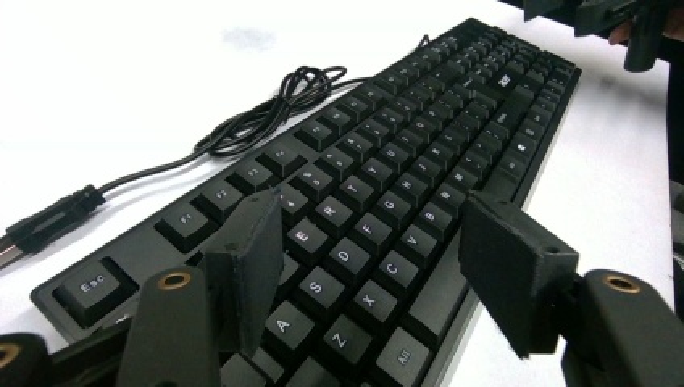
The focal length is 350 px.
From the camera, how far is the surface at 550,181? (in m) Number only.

0.240

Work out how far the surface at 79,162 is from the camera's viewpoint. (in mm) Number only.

179

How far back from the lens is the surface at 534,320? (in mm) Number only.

69

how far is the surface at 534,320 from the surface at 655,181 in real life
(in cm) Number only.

28.3

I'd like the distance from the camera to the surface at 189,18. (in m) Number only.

0.303

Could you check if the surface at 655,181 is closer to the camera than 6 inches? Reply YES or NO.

NO

